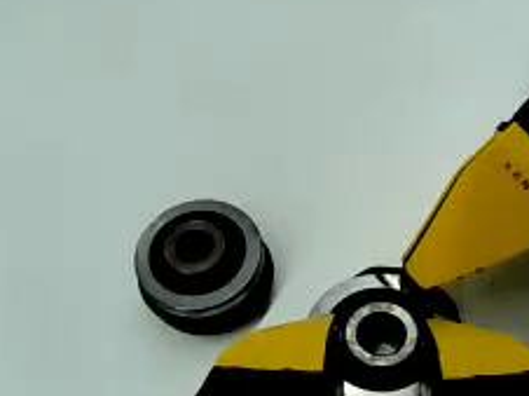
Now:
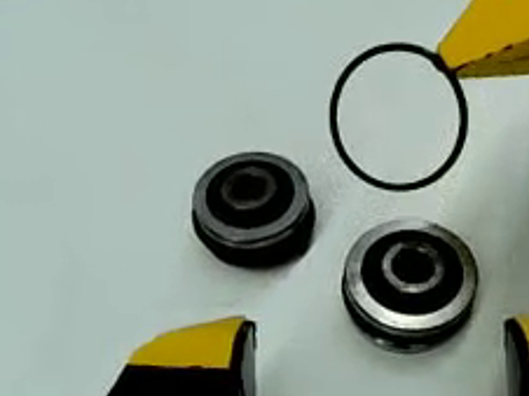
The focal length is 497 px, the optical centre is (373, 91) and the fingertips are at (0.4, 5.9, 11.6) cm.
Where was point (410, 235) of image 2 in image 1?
[378, 295]
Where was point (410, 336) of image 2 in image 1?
out of view
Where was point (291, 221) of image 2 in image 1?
[244, 283]
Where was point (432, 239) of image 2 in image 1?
[404, 299]
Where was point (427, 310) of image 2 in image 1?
[398, 385]
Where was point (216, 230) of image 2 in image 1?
[161, 299]
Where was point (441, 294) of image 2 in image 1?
[413, 365]
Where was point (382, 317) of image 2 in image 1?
[349, 394]
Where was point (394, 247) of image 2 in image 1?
[359, 310]
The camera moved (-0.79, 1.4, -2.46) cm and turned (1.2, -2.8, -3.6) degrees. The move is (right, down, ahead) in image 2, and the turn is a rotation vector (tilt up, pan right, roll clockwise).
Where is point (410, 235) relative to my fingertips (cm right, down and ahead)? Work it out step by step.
In image 1: (378, 295)
Lens distortion: too large to triangulate
Depth by eye: about 15.5 cm
Right of the camera = (x - centre x) * depth / focal length = (410 - 373) * 15.5 / 497 = 1.2 cm
Down from the camera = (y - centre y) * depth / focal length = (235 - 91) * 15.5 / 497 = 4.5 cm
Offset = (right, down, depth) - fingertips = (1.2, 4.5, 15.5) - (0.4, 5.9, 11.6) = (0.8, -1.4, 3.9) cm
Between the fingers? no
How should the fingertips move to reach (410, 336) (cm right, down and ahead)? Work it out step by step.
In image 1: out of view, so can't triangulate
Depth by eye: about 13.3 cm
Right of the camera: about 1.1 cm
Down from the camera: about 7.2 cm
Offset = (right, down, depth) - fingertips = (1.1, 7.2, 13.3) - (0.4, 5.9, 11.6) = (0.7, 1.3, 1.7) cm
Between the fingers? no
